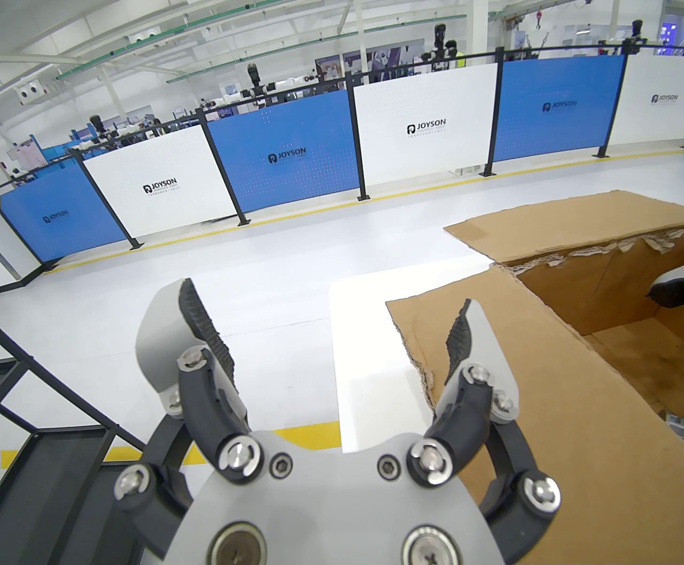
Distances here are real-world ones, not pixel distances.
direct distance the point at 356,250–the point at 63,425: 2.01 m
the point at 356,250 z distance from camera: 2.01 m
distance from camera to the point at 445,117: 2.46 m
the point at 329,349 or the point at 335,201 farther away: the point at 335,201
